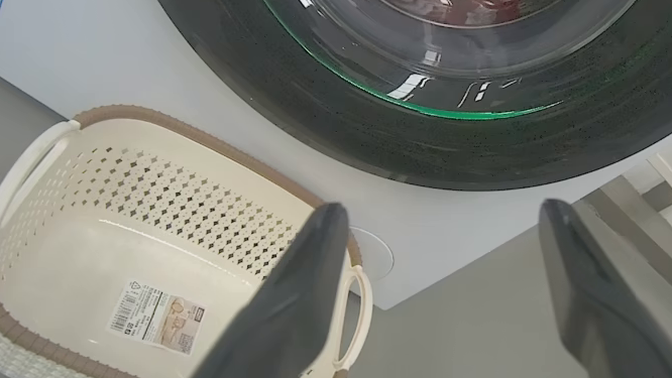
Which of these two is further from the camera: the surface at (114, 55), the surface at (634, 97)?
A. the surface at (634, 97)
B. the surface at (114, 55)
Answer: B
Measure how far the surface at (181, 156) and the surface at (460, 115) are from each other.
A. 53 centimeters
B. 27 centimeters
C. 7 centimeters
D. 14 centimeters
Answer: B
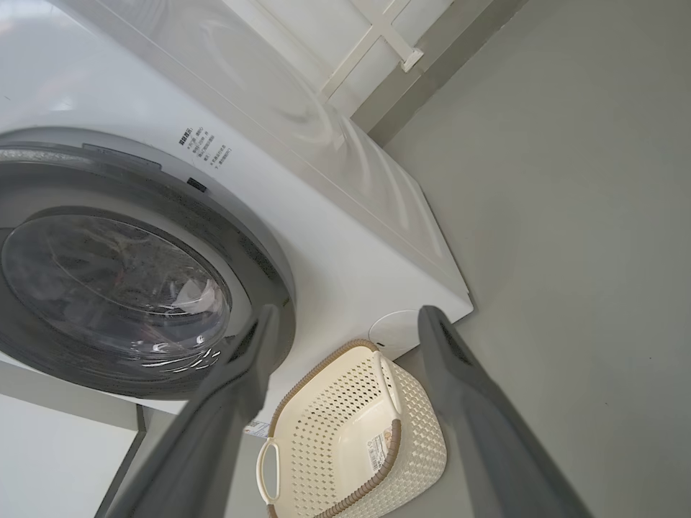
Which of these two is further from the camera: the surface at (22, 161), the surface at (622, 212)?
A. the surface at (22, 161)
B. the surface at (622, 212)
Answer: B
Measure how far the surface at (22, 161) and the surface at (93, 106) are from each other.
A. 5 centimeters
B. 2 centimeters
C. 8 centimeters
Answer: C
